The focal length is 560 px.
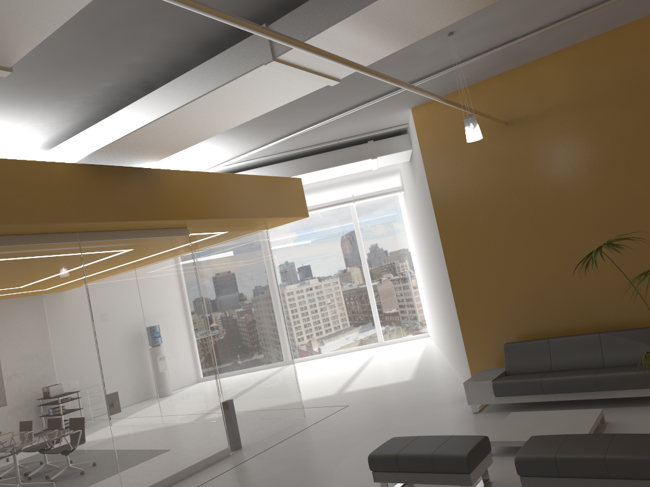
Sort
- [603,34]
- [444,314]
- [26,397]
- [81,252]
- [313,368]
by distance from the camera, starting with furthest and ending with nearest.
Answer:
[313,368]
[444,314]
[603,34]
[81,252]
[26,397]

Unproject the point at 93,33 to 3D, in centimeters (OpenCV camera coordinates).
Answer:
(-194, -176, 471)

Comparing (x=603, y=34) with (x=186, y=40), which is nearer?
(x=186, y=40)

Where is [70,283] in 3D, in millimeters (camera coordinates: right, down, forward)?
(-2965, 463, 6566)

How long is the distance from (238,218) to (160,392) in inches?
105

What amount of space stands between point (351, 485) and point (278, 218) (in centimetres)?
458

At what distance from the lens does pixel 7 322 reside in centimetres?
592

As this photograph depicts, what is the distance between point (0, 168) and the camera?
5.69m

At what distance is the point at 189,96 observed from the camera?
5.38 meters

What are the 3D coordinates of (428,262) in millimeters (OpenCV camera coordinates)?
(2143, 402, 11696)

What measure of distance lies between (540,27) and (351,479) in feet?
18.2

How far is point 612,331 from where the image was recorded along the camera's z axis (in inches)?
278

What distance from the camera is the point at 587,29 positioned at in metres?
6.99

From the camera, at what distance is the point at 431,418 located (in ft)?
25.1

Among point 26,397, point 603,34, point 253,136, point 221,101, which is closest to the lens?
point 221,101

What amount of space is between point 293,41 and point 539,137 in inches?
194

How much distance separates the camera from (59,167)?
6.21 m

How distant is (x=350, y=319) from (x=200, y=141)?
1090cm

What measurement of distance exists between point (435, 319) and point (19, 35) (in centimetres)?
1088

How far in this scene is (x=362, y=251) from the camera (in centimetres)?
1680

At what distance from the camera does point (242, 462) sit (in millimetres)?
7421

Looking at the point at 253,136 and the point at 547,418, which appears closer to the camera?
the point at 547,418
